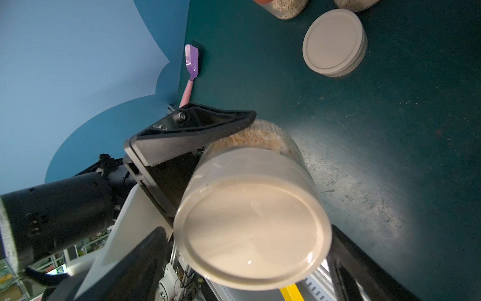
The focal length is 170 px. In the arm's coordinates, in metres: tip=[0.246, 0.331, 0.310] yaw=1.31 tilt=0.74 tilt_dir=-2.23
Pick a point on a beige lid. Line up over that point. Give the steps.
Beige lid: at (253, 232)
Where the gripper would land: (241, 237)
Error right in the picture ≈ 0.009 m
Error up in the picture ≈ 0.009 m
Picture right, in the arm's axes = (cos(yaw), sin(yaw)) = (cos(1.31), sin(1.31)) = (0.258, 0.966)
Picture up, in the arm's axes = (-sin(yaw), cos(yaw)) = (-0.966, 0.258)
Move = error right × picture right + error up × picture up = 0.009 × (0.258, 0.966) + 0.009 × (-0.966, 0.258) = (-0.006, 0.011) m
Goal = tip + move = (0.246, 0.331) + (-0.006, 0.011) = (0.240, 0.342) m
Distance to move = √((-0.006)² + 0.011²) = 0.013 m
Lined up already (within 0.02 m)? 0.013 < 0.02, so yes
